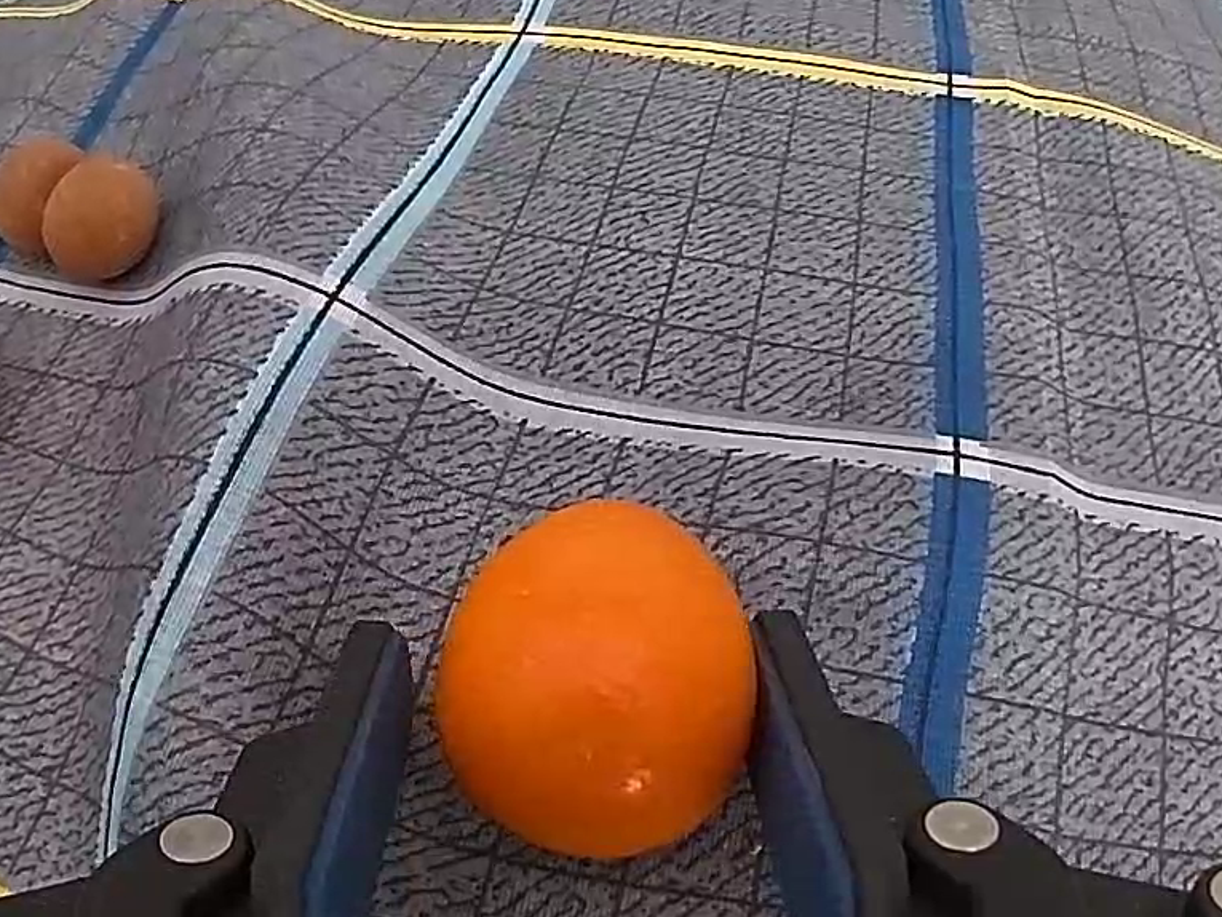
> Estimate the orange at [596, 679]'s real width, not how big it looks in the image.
It measures about 0.035m.
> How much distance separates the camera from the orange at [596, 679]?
Around 0.097m.
